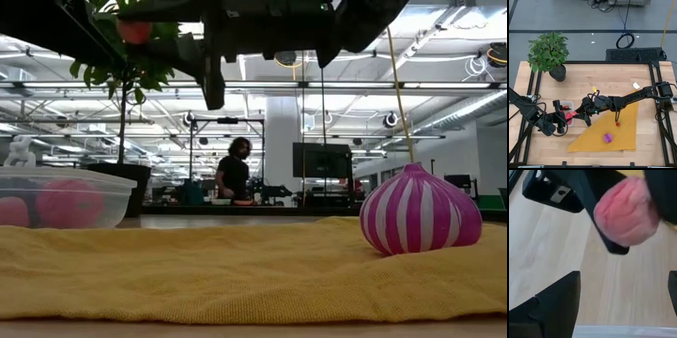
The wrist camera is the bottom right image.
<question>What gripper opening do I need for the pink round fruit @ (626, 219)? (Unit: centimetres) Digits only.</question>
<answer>2.5</answer>
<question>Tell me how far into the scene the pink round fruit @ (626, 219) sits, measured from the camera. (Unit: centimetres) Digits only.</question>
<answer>7.8</answer>
